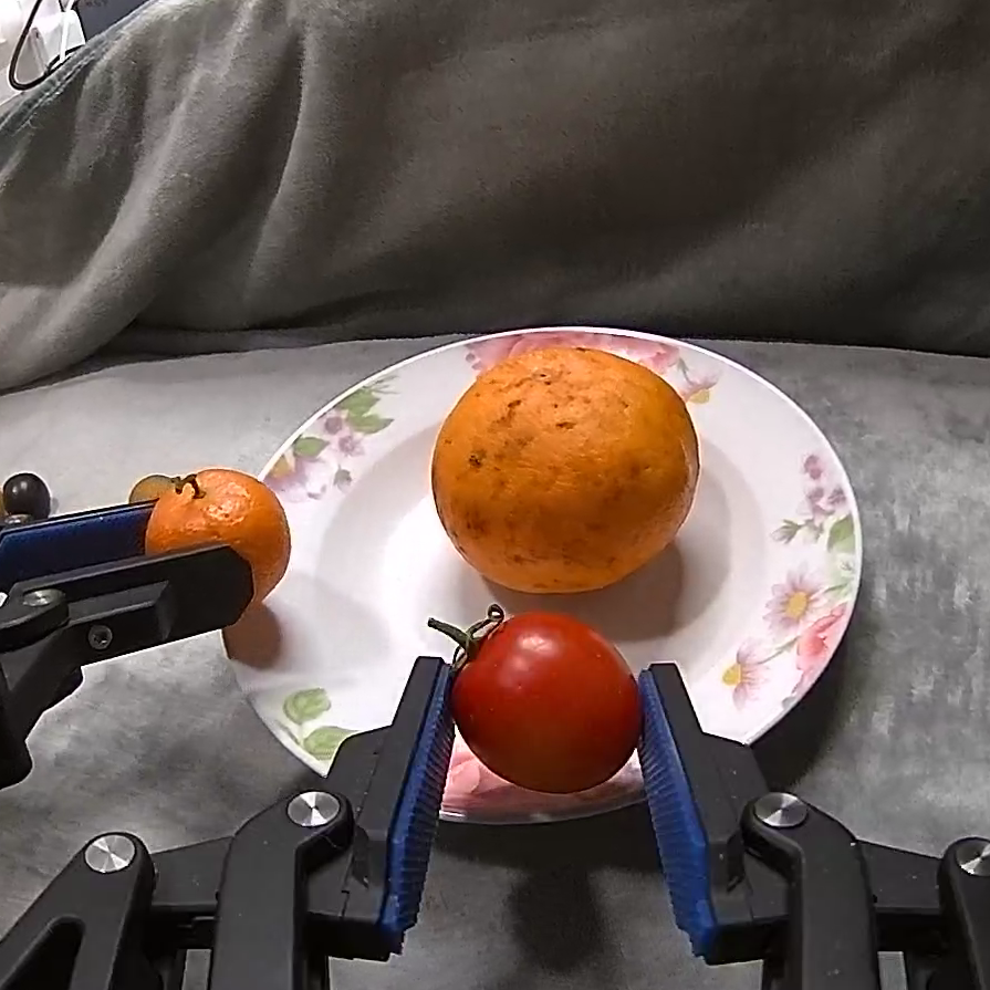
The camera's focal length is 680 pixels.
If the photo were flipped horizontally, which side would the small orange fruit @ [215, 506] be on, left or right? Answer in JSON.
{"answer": "right"}
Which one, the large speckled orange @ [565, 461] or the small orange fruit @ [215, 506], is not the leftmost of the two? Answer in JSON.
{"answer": "the large speckled orange"}
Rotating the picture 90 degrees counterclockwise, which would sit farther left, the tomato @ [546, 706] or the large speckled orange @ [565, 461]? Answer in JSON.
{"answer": "the large speckled orange"}
